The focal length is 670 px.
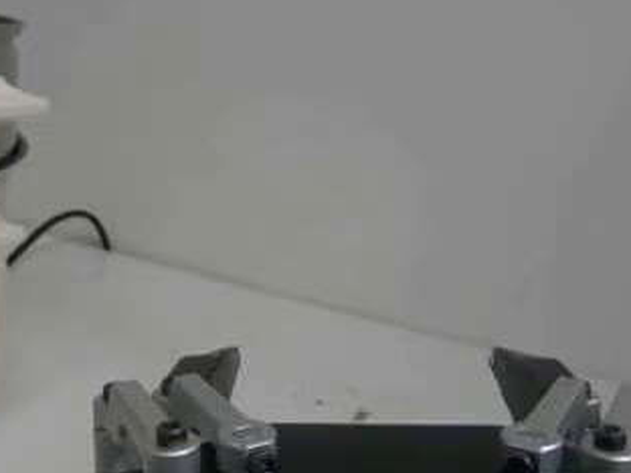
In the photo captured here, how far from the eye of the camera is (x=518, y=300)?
554 millimetres

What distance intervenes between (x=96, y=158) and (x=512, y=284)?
410 millimetres

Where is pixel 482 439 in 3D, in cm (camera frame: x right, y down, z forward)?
(4.2, 5.0, 16.8)

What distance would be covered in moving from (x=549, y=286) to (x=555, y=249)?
1.23 inches

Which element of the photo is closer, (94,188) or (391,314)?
(391,314)

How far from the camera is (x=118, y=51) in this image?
0.62 m

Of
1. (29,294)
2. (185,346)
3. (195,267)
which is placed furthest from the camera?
(195,267)

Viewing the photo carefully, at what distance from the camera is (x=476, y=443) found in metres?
0.17

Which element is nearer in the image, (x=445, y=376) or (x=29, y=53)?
(x=445, y=376)

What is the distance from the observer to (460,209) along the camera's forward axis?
55.1cm

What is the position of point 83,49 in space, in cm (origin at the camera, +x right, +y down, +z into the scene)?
(-21.9, -17.8, 63.6)

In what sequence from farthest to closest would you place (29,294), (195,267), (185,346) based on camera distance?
(195,267) > (29,294) > (185,346)

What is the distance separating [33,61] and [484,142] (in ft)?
1.45

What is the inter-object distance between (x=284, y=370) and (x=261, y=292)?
14.8 cm

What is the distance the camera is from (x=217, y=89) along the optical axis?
59.7 centimetres

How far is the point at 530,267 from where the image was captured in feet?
1.78

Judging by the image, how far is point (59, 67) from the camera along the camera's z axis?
0.65 metres

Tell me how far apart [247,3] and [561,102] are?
0.894 ft

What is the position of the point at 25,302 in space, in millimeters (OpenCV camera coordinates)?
(-229, 52, 540)

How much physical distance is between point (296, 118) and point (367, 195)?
0.297 feet

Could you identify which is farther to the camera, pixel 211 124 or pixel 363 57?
pixel 211 124

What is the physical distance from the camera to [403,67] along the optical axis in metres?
0.54

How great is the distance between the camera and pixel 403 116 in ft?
1.79
